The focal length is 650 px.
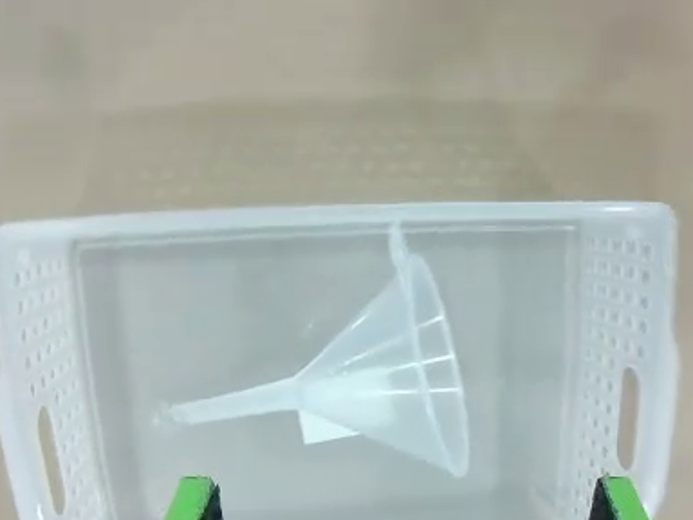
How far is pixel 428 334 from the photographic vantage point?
33.5cm

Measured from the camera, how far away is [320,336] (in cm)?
32.9

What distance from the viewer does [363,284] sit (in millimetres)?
328

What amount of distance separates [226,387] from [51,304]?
9.8 centimetres

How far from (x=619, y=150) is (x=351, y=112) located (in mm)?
149

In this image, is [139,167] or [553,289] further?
[553,289]

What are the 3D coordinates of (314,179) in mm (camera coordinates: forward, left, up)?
(321, 16, 40)

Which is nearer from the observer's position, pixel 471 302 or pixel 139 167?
pixel 139 167

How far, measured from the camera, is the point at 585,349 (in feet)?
1.107

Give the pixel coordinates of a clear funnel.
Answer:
(408, 367)

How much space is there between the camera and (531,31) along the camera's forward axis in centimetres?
32.5

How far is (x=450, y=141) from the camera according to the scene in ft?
1.071

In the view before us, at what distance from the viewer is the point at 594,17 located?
32.8cm

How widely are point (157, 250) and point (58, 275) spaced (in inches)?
2.00

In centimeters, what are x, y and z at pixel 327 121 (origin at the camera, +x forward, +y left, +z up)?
(31.9, 1.0, 6.8)

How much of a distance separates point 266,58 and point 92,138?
9.3 cm

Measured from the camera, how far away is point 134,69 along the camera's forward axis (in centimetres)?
30.5
